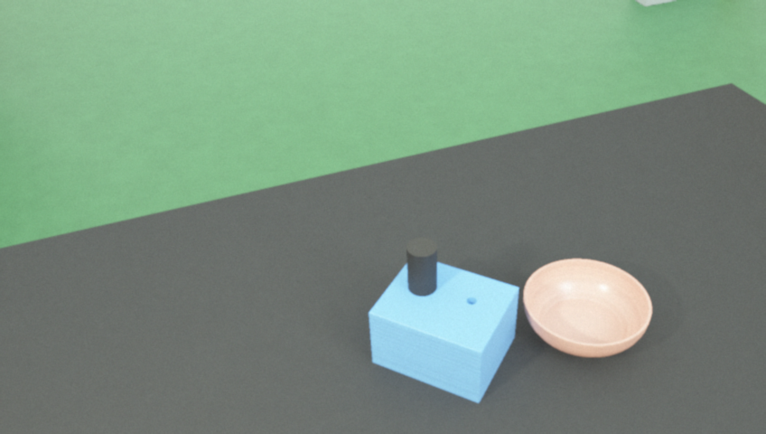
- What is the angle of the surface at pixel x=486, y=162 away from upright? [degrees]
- around 90 degrees
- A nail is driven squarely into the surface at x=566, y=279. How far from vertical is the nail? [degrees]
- around 57 degrees
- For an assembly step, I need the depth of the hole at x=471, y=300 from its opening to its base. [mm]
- around 4 mm
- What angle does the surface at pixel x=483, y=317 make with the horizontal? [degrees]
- around 0 degrees
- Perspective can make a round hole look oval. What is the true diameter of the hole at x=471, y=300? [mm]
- around 6 mm
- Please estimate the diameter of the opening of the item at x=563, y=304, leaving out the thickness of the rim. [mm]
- around 77 mm
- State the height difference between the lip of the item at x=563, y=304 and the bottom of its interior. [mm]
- around 23 mm
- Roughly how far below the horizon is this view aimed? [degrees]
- around 37 degrees
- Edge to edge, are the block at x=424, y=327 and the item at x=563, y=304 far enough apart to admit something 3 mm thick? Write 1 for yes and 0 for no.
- 1
